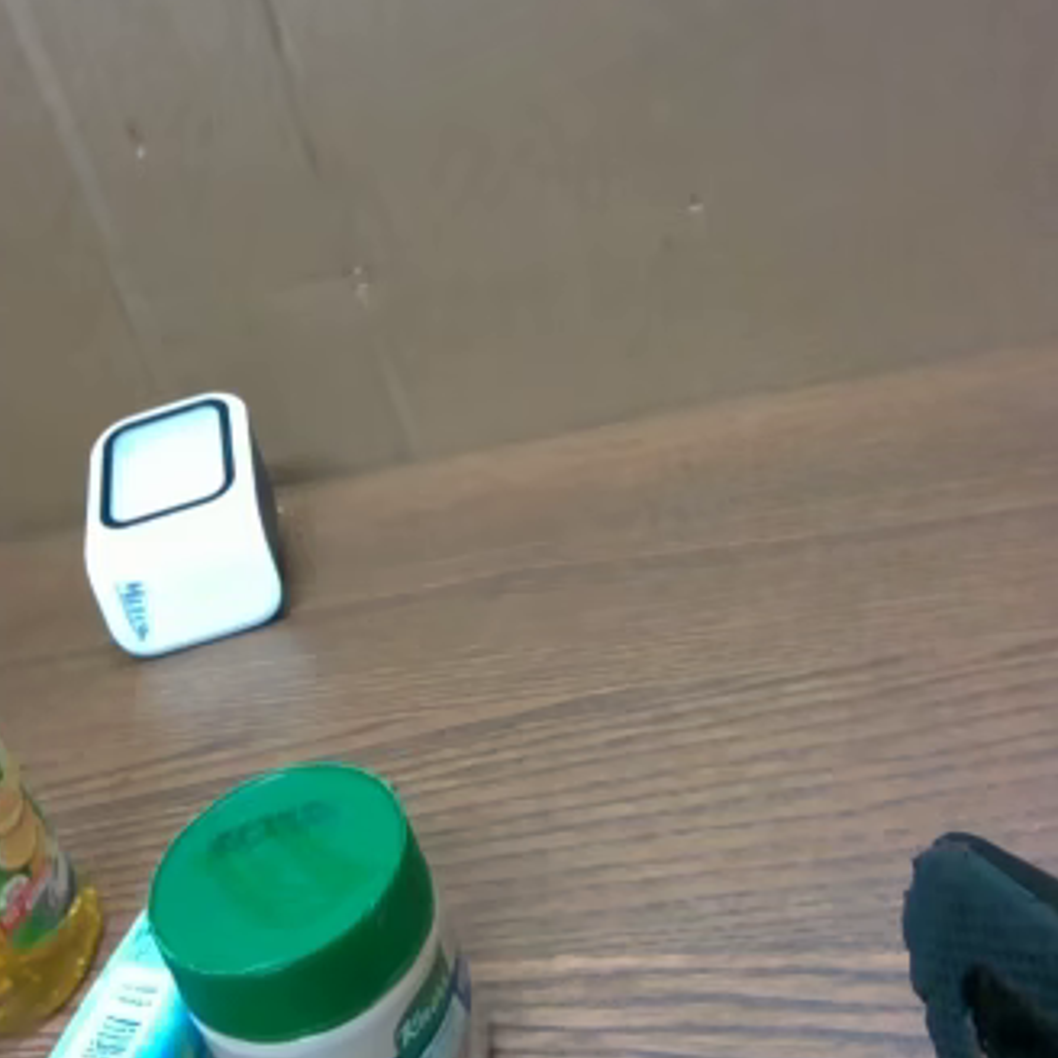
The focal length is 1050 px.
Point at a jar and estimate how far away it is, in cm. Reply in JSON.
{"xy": [295, 908], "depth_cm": 23.7}
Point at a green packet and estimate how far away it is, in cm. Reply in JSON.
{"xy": [130, 1014], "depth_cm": 26.6}
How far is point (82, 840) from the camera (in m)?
0.414
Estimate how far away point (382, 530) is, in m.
0.586
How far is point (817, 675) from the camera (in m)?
0.379
